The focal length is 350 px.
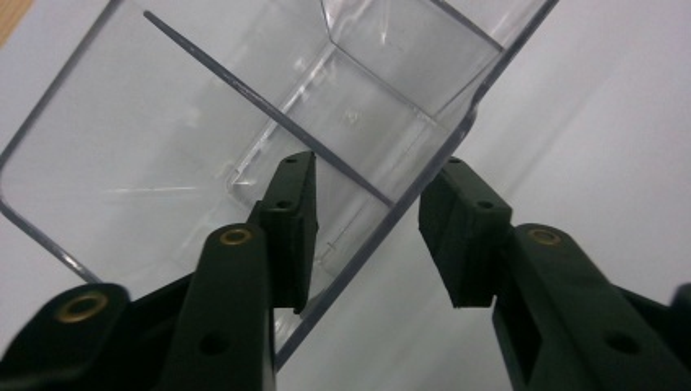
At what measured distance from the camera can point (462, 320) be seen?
0.495ft

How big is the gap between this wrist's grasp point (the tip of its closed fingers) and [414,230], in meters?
0.048

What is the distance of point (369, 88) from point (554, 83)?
0.079 m

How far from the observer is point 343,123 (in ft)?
0.530

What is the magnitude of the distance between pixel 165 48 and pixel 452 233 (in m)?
0.169

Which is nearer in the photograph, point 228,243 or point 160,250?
point 228,243

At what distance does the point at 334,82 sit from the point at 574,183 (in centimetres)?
11.2

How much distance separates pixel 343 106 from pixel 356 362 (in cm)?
11.5

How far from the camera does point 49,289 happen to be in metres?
0.180

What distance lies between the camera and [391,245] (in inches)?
6.15

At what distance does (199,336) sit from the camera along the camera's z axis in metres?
0.052

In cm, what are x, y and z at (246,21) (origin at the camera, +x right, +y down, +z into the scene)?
(-4.7, -8.4, 17.1)

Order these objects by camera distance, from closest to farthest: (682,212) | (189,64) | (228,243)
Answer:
(228,243) < (682,212) < (189,64)

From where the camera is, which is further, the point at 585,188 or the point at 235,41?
the point at 235,41

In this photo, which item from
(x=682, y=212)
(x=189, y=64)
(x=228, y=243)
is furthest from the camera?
(x=189, y=64)

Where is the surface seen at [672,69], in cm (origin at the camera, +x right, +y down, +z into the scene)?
(13.4, -5.1, 14.3)

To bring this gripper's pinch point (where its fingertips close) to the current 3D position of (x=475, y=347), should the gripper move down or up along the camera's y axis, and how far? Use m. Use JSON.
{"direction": "down", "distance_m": 0.059}

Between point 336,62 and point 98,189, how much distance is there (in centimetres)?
13.7

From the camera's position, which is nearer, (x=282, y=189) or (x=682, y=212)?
(x=282, y=189)

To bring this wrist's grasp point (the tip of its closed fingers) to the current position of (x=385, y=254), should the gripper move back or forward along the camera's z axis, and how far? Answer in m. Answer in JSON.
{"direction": "forward", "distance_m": 0.044}

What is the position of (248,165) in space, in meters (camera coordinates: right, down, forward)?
(-0.045, -0.014, 0.168)

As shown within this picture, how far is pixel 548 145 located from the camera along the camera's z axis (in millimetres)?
149

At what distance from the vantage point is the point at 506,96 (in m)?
0.152

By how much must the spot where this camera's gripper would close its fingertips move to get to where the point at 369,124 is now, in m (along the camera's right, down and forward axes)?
(0.001, -0.038, 0.047)

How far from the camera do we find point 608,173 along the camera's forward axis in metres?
0.145

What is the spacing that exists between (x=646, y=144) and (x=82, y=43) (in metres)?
0.271

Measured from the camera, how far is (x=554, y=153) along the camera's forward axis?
0.487 feet
